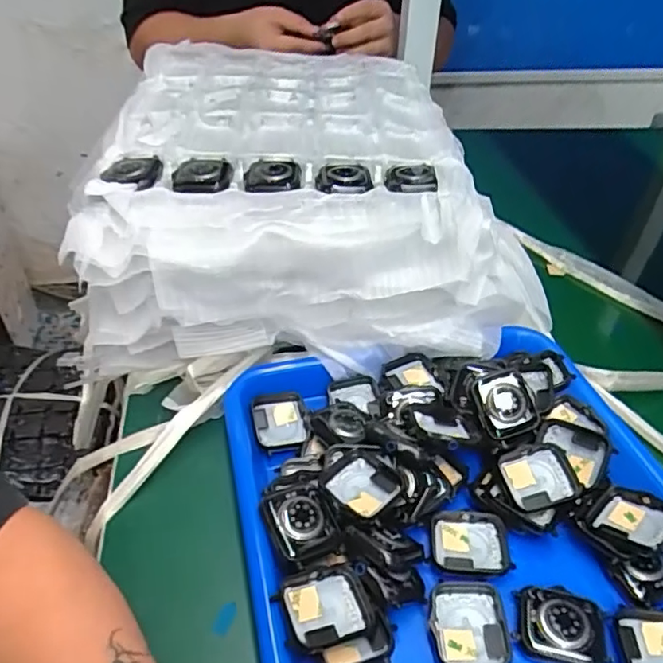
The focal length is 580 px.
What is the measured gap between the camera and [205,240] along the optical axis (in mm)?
366

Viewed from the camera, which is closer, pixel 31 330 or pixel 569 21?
pixel 569 21

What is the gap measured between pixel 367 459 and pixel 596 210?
2.534ft

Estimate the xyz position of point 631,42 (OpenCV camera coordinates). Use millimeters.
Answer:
(747, -719, 1436)

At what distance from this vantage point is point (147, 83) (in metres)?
0.533

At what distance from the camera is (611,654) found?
11.24 inches

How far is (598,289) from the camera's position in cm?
54.0

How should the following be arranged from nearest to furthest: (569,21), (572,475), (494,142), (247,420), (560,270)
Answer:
(572,475), (247,420), (560,270), (494,142), (569,21)

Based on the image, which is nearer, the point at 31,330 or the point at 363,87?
the point at 363,87

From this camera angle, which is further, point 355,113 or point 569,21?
point 569,21

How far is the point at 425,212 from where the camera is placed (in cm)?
37.6

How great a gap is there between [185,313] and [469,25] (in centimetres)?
116.4

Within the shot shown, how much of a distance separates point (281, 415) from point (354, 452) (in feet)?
0.254

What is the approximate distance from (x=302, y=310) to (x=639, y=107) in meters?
1.511

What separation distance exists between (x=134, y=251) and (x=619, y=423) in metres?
0.342

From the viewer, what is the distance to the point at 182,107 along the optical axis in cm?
47.7

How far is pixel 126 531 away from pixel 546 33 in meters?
1.453

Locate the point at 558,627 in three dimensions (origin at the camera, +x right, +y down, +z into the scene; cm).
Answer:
(11.5, 15.0, 29.2)

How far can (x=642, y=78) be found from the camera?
57.02 inches

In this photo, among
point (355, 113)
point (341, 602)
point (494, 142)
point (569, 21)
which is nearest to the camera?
point (341, 602)

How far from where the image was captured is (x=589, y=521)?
0.332 meters

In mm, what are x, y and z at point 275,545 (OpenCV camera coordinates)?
(-29, 114, 308)

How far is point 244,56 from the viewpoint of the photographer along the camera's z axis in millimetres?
578
